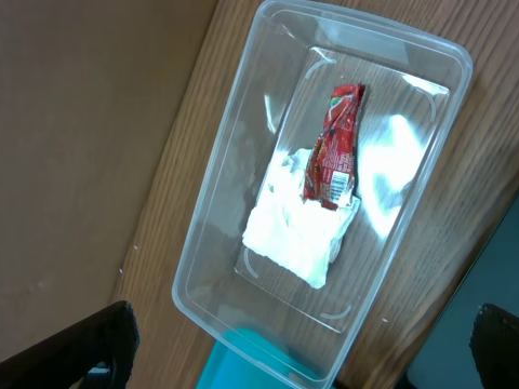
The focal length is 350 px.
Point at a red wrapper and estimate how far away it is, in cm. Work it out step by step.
Pixel: (329, 183)
Opposite edges: (325, 207), (344, 84)
Span in pixels = sqrt((344 - 325)^2 + (207 - 84)^2) = 124 px
True span: about 13.0 cm
Depth = focal length * true span / span in pixels = 350 * 13.0 / 124 = 36.7 cm
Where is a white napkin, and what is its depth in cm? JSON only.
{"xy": [295, 230], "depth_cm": 38.9}
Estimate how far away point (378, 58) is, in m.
0.35
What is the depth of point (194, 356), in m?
0.49
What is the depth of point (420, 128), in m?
0.35
